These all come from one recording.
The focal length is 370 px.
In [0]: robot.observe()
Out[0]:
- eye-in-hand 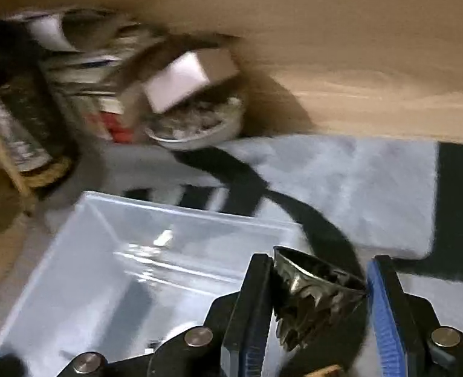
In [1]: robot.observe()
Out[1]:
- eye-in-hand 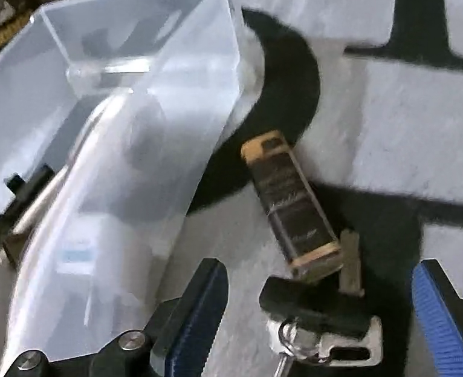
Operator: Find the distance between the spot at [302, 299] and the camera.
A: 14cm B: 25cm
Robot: A
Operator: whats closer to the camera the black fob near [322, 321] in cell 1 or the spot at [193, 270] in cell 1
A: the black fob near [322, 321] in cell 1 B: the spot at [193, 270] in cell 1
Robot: A
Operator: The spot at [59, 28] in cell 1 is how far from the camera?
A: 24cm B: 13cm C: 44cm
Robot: A
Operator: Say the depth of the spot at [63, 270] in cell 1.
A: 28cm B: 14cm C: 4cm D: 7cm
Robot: B
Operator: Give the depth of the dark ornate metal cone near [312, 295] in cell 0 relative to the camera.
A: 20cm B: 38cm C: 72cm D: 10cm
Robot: D
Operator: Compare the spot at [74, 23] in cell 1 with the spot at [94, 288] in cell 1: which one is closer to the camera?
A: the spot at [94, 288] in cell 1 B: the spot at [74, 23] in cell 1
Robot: A
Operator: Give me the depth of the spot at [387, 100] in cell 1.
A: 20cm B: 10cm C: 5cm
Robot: A
